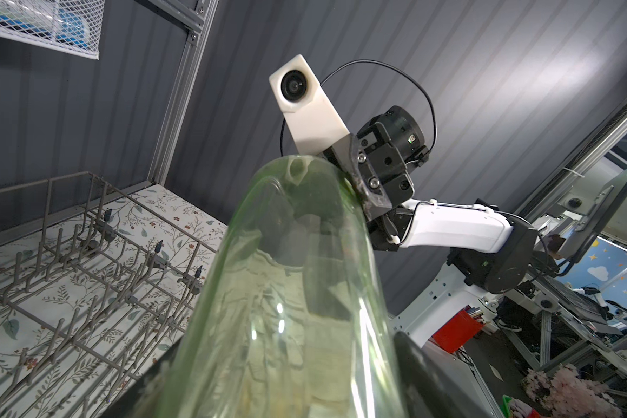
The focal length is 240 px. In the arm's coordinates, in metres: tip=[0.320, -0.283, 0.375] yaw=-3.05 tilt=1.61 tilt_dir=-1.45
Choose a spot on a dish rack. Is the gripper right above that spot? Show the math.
Dish rack: at (80, 356)
Going straight down, the gripper lands: below the picture
Offset right in the picture ≈ -0.175 m
Offset up in the picture ≈ 0.165 m
Picture right, in the arm's axes = (cos(yaw), sin(yaw)) = (cos(-3.05), sin(-3.05)) = (-0.996, -0.091)
Picture up, in the arm's axes = (-sin(yaw), cos(yaw)) = (0.091, -0.996)
Move = offset right × picture right + offset up × picture up = -0.175 × (-0.996, -0.091) + 0.165 × (0.091, -0.996) = (0.189, -0.148) m
Goal = tip + move = (0.320, -0.283) + (0.189, -0.148) = (0.509, -0.431) m
Length of the move = √(0.189² + (-0.148)²) = 0.240 m
Lined up (within 0.02 m)? 0.240 ≥ 0.02, so no
